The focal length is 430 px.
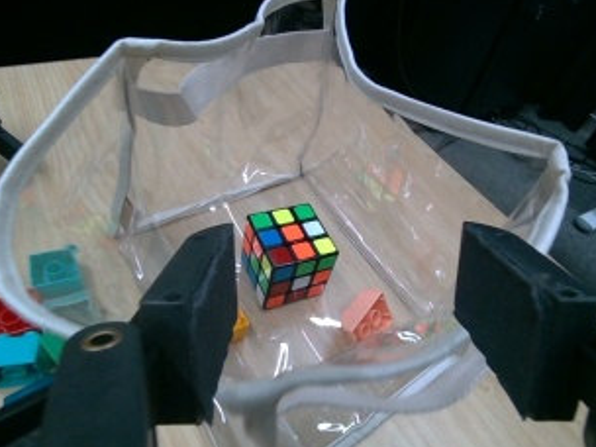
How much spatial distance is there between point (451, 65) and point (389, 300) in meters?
1.424

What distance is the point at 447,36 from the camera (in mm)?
1487

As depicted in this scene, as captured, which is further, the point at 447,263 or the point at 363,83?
the point at 447,263

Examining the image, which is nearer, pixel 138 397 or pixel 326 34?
pixel 138 397

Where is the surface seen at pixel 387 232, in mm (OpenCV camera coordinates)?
(90, 9, 427)

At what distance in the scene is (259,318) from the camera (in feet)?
1.117

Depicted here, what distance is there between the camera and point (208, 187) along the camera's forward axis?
426 millimetres

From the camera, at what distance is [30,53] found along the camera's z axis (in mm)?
1093

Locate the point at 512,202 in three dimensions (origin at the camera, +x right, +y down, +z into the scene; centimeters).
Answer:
(77.1, -7.4, 150.6)

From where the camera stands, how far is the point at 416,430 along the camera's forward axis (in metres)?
0.300

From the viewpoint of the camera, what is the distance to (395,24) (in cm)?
153.7

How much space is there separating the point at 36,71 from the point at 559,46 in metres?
1.901

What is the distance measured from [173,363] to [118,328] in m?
0.011

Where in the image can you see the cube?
(289, 253)

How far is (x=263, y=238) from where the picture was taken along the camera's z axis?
0.320m

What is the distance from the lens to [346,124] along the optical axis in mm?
504

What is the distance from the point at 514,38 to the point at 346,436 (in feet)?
5.098

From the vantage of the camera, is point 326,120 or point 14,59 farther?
point 14,59
